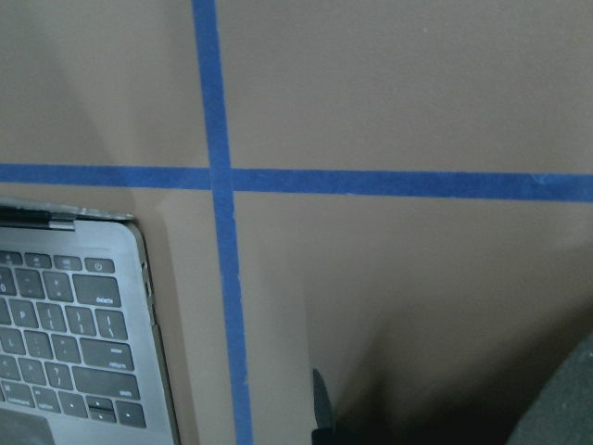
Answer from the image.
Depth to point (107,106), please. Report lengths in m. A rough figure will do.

0.19

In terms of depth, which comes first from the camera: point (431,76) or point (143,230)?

point (431,76)

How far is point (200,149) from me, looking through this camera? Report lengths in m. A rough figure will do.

0.18

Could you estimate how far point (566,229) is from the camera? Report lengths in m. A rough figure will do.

0.15

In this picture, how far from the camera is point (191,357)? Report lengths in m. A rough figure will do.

0.22

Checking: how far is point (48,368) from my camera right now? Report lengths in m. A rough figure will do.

0.24

